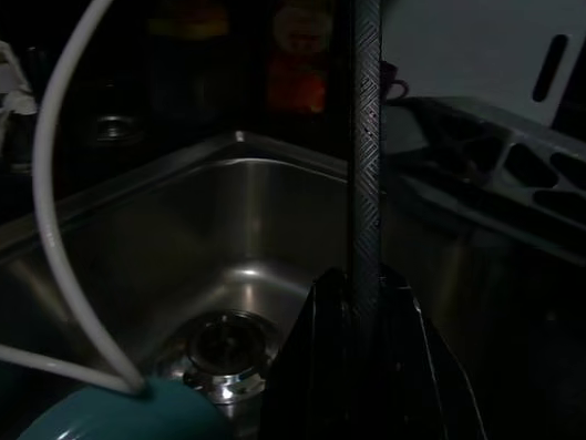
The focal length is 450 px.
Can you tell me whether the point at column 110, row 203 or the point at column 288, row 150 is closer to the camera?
point at column 110, row 203
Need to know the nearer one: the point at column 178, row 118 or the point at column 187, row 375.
point at column 187, row 375
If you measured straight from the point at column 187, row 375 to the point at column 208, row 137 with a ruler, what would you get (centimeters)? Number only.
27.5
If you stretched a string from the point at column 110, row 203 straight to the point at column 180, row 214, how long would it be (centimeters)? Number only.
8.8
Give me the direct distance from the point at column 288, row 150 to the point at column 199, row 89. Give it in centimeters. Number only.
12.5
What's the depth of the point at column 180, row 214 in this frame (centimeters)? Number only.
49.4
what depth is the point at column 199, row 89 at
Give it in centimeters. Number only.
54.0
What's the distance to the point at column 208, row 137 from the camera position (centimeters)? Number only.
55.9
